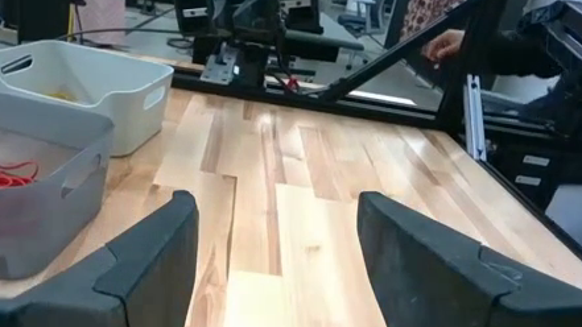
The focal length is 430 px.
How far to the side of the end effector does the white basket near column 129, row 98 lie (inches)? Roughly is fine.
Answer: About 5 inches to the left.
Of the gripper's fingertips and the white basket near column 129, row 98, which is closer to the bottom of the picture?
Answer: The gripper's fingertips are nearer the bottom of the picture than the white basket near column 129, row 98.
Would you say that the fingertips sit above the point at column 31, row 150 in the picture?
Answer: No.
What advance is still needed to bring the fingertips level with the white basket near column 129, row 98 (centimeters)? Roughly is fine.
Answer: The white basket near column 129, row 98: 34 centimeters.
